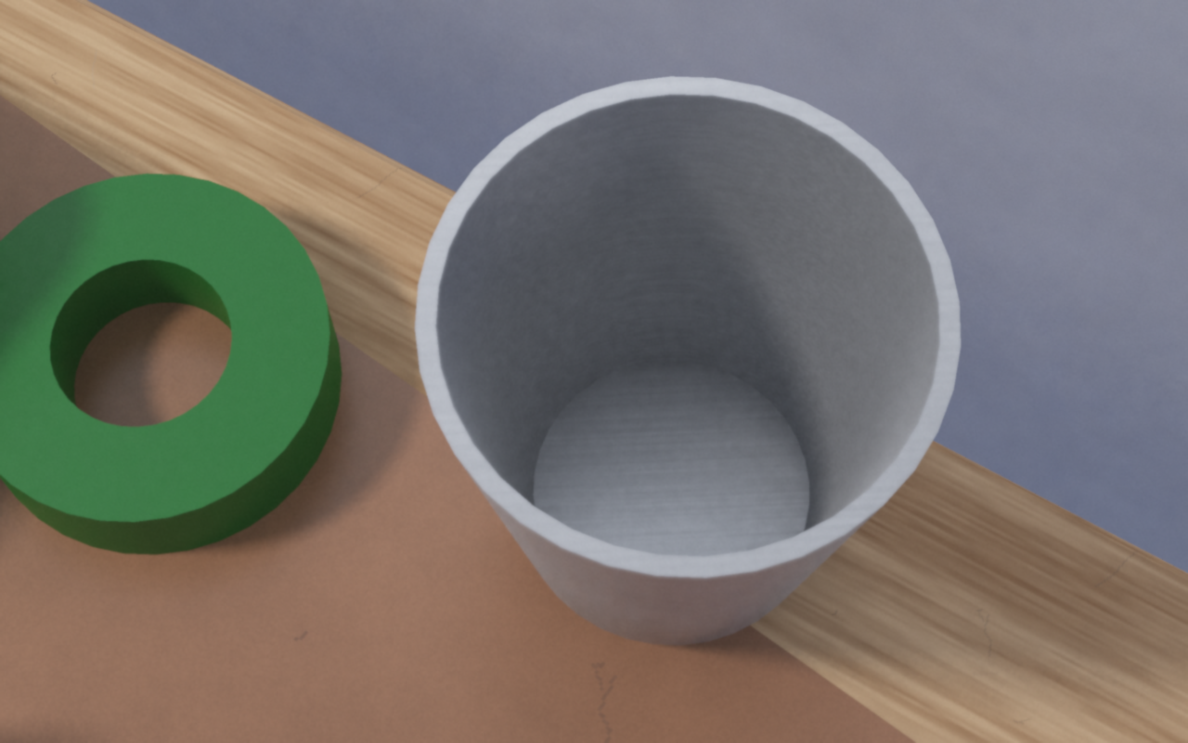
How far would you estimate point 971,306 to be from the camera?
2.910 ft

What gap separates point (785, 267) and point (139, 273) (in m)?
0.119

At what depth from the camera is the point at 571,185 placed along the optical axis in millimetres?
335

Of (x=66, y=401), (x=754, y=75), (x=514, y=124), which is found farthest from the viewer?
(x=514, y=124)

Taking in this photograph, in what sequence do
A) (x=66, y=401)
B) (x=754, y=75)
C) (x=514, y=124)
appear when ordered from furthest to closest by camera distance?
(x=514, y=124) → (x=754, y=75) → (x=66, y=401)

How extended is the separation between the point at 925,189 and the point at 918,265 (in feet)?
1.695

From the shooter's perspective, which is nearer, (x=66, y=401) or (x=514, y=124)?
(x=66, y=401)

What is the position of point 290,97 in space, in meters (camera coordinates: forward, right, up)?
(1.087, -0.154, 0.139)

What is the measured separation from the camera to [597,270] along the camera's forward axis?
35.9cm

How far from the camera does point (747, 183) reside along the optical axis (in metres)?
0.340

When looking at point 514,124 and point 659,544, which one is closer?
point 659,544

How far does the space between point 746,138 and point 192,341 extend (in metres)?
0.122

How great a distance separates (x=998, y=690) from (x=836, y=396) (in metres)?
0.060

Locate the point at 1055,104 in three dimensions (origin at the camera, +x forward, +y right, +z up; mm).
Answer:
(728, 157, 91)

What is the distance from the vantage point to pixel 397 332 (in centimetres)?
39.7

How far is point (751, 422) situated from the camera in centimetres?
38.6

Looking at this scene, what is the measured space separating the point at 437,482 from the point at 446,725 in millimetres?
45

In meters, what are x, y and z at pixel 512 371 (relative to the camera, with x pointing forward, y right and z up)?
(0.357, -0.014, 0.000)

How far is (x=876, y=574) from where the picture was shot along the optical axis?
0.380m

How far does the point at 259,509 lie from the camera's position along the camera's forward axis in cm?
37.9

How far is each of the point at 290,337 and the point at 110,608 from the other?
58 millimetres

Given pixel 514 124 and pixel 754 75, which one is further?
pixel 514 124

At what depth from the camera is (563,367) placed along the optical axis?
37.7cm
